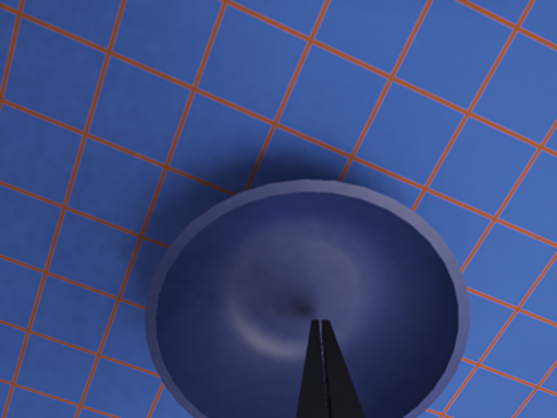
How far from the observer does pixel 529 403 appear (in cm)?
17.2

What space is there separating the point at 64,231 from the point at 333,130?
0.293 feet

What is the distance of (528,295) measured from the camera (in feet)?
0.512

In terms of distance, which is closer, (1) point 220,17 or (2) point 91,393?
(1) point 220,17

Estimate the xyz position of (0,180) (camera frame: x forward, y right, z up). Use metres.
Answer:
(0.143, -0.084, 0.009)

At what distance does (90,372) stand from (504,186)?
152 millimetres

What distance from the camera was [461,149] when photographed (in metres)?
0.139

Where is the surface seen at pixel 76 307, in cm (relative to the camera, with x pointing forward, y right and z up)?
(15.9, -6.8, -3.3)

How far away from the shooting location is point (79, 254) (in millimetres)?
152

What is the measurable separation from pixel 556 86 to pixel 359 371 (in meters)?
0.104

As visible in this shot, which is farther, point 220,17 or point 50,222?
point 50,222

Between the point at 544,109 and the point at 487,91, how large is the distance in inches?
0.69

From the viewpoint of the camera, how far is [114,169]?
14.1 centimetres

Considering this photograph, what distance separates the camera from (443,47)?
12.9 cm

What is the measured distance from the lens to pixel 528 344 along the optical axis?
16.3 centimetres

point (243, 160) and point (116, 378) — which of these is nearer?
point (243, 160)

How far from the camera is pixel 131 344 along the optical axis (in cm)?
16.4
